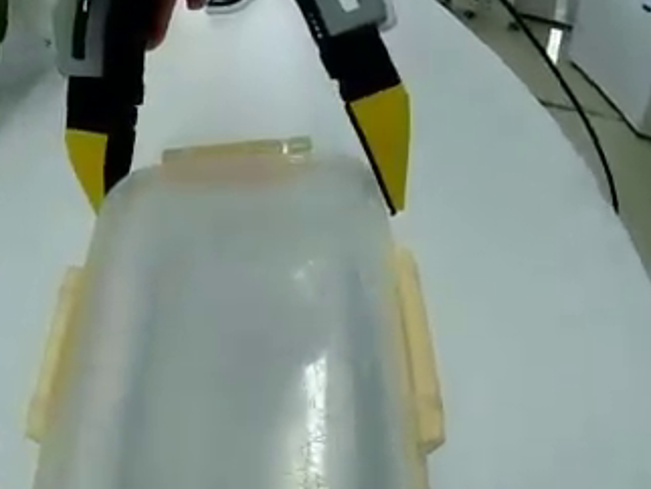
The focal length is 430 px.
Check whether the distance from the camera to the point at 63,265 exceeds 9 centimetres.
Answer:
Yes.
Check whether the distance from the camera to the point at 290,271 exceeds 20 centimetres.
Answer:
No.
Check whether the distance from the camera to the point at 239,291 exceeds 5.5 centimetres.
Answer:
Yes.
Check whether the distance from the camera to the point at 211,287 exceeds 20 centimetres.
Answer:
No.
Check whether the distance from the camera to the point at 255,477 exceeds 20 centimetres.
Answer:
No.
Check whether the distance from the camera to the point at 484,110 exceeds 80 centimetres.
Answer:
No.
